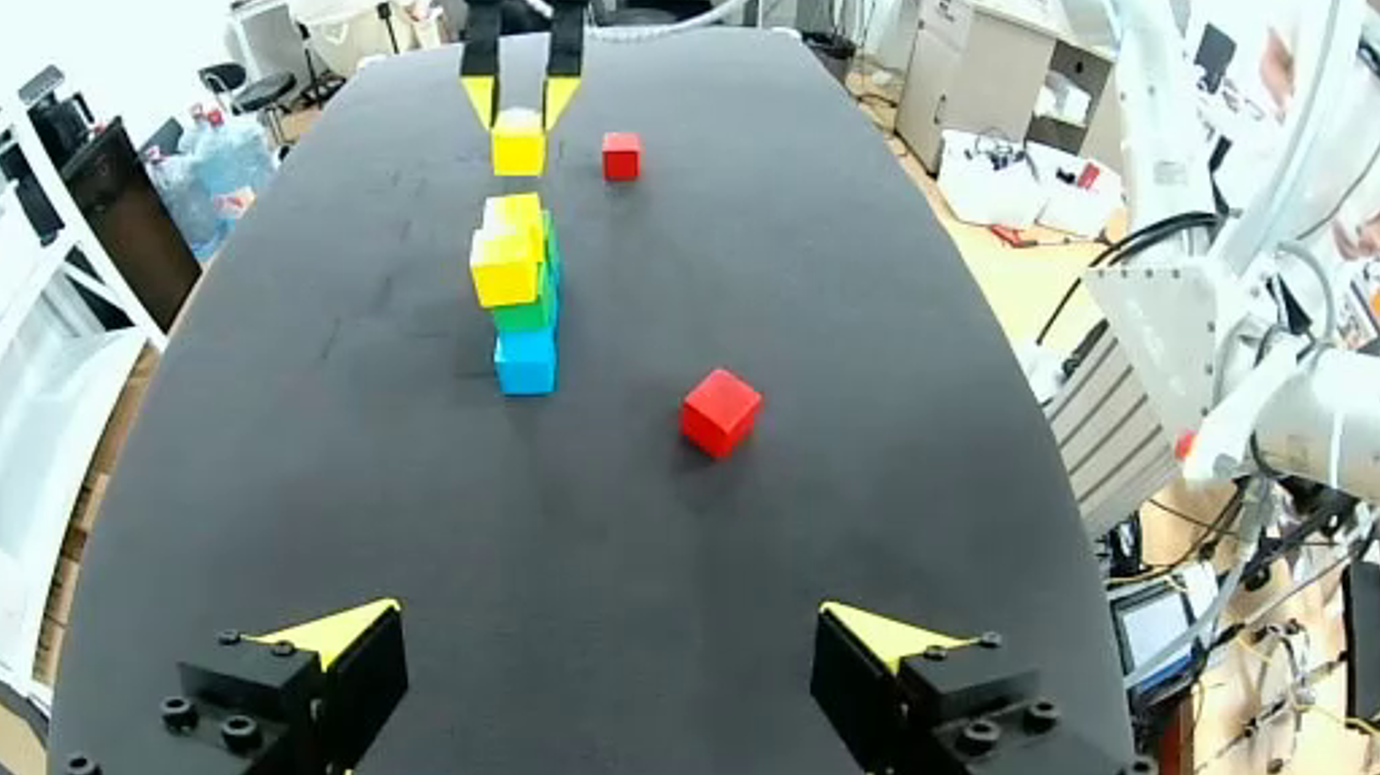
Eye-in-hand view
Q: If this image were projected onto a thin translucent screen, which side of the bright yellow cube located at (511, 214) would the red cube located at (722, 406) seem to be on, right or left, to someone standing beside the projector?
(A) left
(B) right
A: (B)
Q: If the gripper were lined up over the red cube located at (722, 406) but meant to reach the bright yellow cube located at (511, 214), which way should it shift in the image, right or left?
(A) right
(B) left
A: (B)
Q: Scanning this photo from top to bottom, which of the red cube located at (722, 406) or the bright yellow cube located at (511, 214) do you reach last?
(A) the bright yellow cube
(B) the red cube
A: (B)
